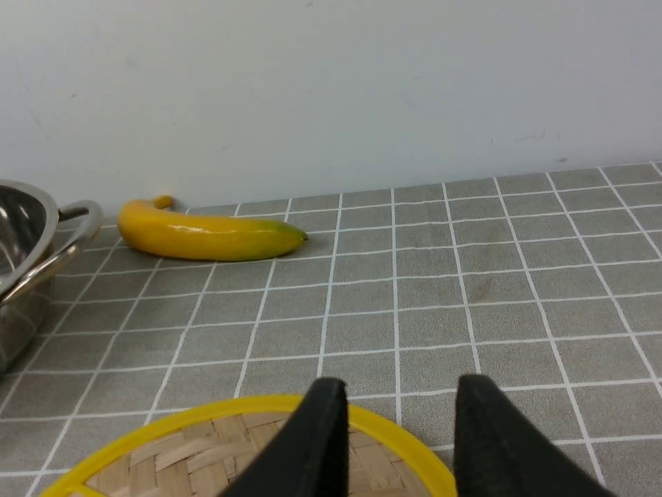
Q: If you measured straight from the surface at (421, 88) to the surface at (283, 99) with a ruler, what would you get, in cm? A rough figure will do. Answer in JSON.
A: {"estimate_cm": 12}
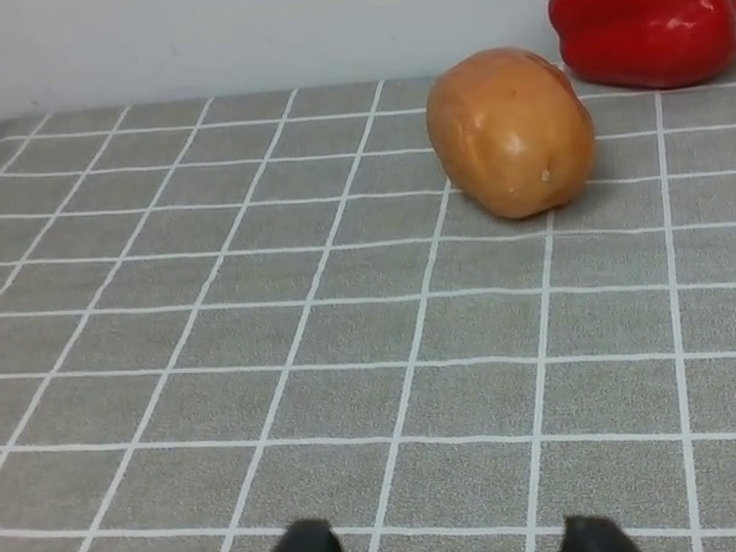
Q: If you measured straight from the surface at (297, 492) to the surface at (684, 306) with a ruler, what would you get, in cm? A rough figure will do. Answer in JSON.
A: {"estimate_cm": 14}
